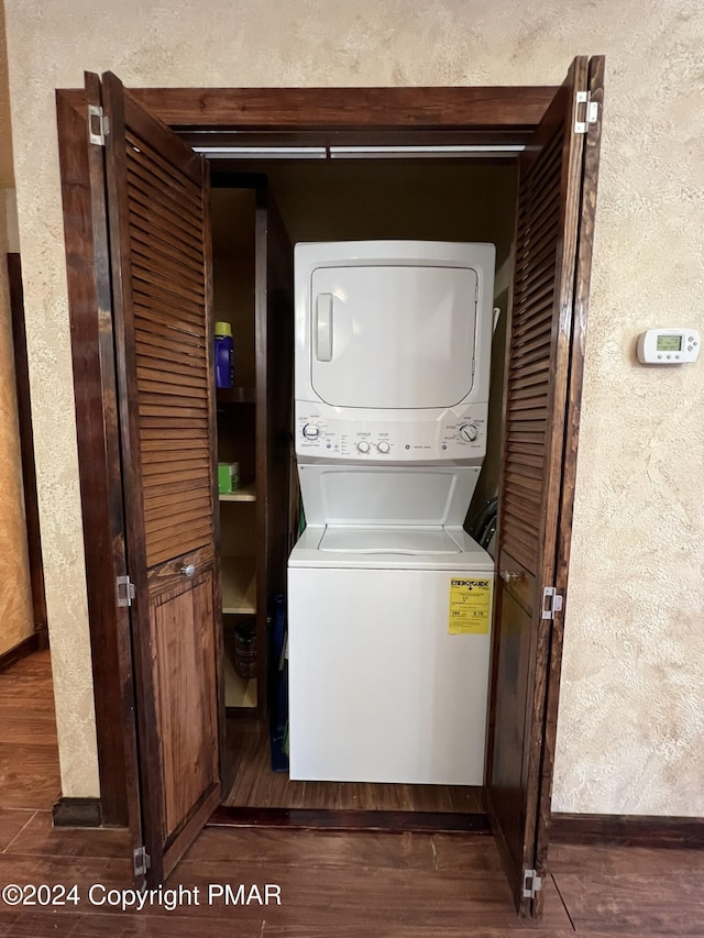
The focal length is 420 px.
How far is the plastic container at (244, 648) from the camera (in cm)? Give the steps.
Edges: (244, 619), (244, 678)
Physical size ≈ 26.7 cm
Size in the image = 678 - 619 = 59 px
Distance from the camera = focal length × physical size / size in the image = 420 × 26.7 / 59 = 190.1 cm
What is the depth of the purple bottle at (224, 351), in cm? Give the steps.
Edges: (223, 321), (223, 389)
Physical size ≈ 26.7 cm
Size in the image = 389 - 321 = 68 px
Distance from the camera = focal length × physical size / size in the image = 420 × 26.7 / 68 = 164.9 cm
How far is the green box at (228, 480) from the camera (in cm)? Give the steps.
Edges: (228, 462), (228, 494)
Physical size ≈ 12.9 cm
Size in the image = 494 - 462 = 32 px
Distance from the camera = focal length × physical size / size in the image = 420 × 12.9 / 32 = 169.3 cm
